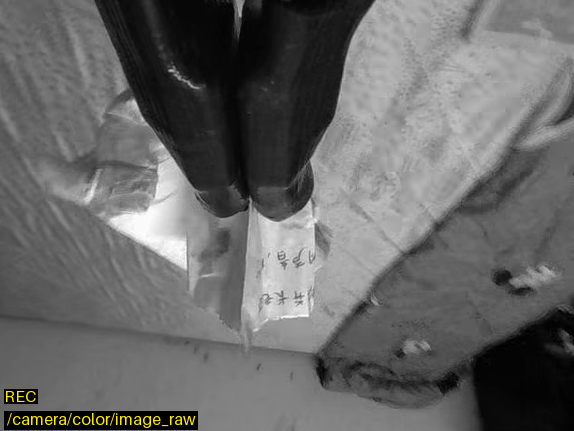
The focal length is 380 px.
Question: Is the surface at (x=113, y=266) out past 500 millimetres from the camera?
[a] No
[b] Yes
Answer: [b] Yes

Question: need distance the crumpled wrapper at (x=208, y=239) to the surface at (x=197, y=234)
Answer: 4 millimetres.

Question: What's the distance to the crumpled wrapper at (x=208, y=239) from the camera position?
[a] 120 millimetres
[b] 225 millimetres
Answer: [a] 120 millimetres

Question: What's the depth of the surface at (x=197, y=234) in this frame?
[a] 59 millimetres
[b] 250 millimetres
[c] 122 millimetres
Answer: [c] 122 millimetres

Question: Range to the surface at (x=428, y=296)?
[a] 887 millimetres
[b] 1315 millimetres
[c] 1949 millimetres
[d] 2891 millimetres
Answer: [a] 887 millimetres

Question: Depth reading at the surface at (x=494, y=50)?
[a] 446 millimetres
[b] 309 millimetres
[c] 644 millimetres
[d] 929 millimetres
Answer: [a] 446 millimetres

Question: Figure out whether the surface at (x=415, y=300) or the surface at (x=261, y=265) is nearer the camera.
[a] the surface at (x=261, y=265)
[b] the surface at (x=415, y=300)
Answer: [a] the surface at (x=261, y=265)

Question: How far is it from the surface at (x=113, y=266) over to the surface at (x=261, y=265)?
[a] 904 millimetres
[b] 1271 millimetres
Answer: [a] 904 millimetres

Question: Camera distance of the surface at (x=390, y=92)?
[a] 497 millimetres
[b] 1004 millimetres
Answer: [a] 497 millimetres

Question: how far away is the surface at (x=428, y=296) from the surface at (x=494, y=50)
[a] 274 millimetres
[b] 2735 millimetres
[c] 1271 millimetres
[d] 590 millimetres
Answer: [d] 590 millimetres

